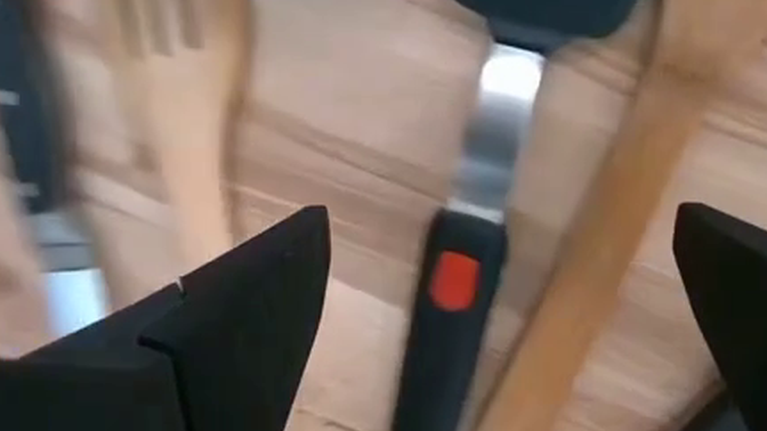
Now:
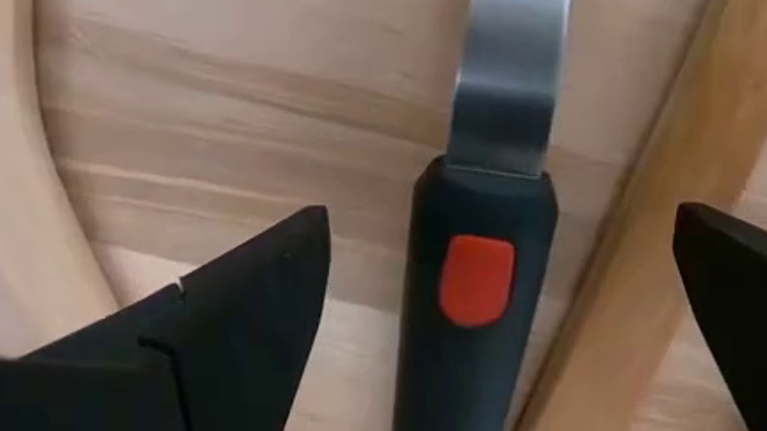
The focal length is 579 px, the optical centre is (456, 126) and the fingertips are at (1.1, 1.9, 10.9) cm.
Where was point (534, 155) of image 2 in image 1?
[497, 210]
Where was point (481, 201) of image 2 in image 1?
[463, 232]
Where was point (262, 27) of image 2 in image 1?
[358, 120]
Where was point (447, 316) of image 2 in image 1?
[435, 303]
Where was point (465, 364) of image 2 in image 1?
[444, 338]
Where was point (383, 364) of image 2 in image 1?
[397, 347]
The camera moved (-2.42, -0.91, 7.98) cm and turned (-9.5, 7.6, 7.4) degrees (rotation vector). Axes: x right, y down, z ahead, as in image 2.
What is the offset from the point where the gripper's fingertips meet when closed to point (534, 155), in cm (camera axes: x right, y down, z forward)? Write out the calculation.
Same point in image 1: (497, 210)
Lens distortion: small
Corrected for the turn = (497, 210) rotated by (9.5, -7.6, -7.4) degrees = (424, 113)
Shift in x = 424 - 534 = -110 px
Pixels from centre = 424 - 456 = -32 px
Depth = (focal length * move right - pixels from centre * move ahead) / shift = (579 * (-2.42) - (-32) * 7.98) / (-110) = (-1401.18 - (-255.36)) / (-110) = -1145.82 / (-110) = 10.4 cm
Right of the camera = (x - centre x) * depth / focal length = (534 - 456) * 10.4 / 579 = 1.4 cm
Down from the camera = (y - centre y) * depth / focal length = (155 - 126) * 10.4 / 579 = 0.5 cm
Offset = (right, down, depth) - fingertips = (1.4, 0.5, 10.4) - (1.1, 1.9, 10.9) = (0.3, -1.4, -0.5) cm
Between the fingers? maybe
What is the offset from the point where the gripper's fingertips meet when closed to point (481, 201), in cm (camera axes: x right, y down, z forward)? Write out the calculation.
Same point in image 1: (463, 232)
Lens distortion: small
Corrected for the turn = (463, 232) rotated by (9.5, -7.6, -7.4) degrees = (394, 138)
Shift in x = 394 - 481 = -87 px
Pixels from centre = 394 - 456 = -62 px
Depth = (focal length * move right - pixels from centre * move ahead) / shift = (579 * (-2.42) - (-62) * 7.98) / (-87) = (-1401.18 - (-494.76)) / (-87) = -906.42 / (-87) = 10.4 cm
Right of the camera = (x - centre x) * depth / focal length = (481 - 456) * 10.4 / 579 = 0.4 cm
Down from the camera = (y - centre y) * depth / focal length = (201 - 126) * 10.4 / 579 = 1.3 cm
Offset = (right, down, depth) - fingertips = (0.4, 1.3, 10.4) - (1.1, 1.9, 10.9) = (-0.7, -0.6, -0.5) cm
Between the fingers? yes
